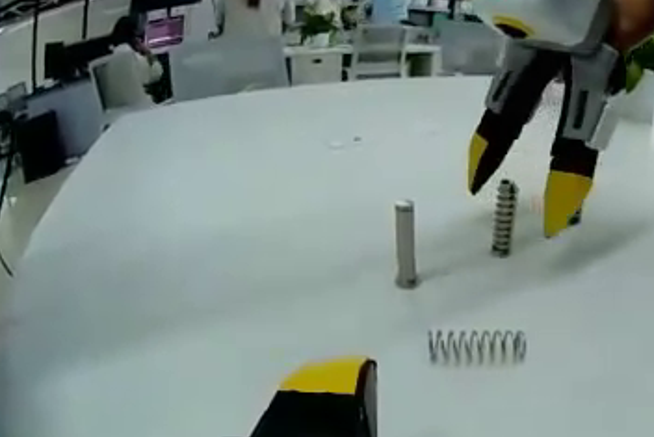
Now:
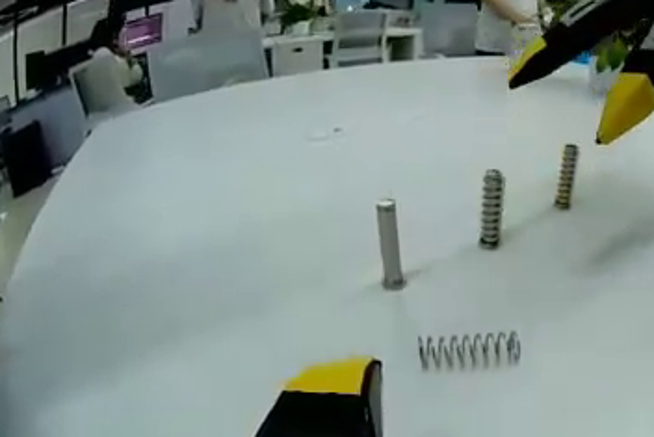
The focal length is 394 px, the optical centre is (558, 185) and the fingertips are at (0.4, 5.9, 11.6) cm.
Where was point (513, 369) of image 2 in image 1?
[519, 367]
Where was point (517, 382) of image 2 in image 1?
[522, 381]
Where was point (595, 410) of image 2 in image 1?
[596, 408]
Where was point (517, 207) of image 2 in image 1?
[528, 217]
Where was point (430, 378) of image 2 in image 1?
[437, 372]
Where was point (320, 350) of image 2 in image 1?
[326, 344]
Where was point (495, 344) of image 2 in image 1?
[502, 342]
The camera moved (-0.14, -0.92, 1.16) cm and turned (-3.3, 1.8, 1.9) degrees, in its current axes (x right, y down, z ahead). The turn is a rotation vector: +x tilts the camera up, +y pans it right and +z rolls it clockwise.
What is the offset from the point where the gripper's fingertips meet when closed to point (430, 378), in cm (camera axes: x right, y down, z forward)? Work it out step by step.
In image 1: (437, 372)
Lens distortion: too large to triangulate
Depth ≈ 17.0 cm
Right of the camera ≈ -6.3 cm
Down from the camera ≈ 9.5 cm
From the fingertips = (right, down, depth) − fingertips = (-6.3, 9.5, 17.0) − (0.4, 5.9, 11.6) = (-6.7, 3.6, 5.4) cm
Between the fingers? no
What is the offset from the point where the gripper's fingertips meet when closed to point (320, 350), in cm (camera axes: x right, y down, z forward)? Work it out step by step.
In image 1: (326, 344)
Lens distortion: too large to triangulate
Depth ≈ 16.7 cm
Right of the camera ≈ -12.5 cm
Down from the camera ≈ 8.7 cm
From the fingertips = (right, down, depth) − fingertips = (-12.5, 8.7, 16.7) − (0.4, 5.9, 11.6) = (-12.9, 2.8, 5.1) cm
Between the fingers? no
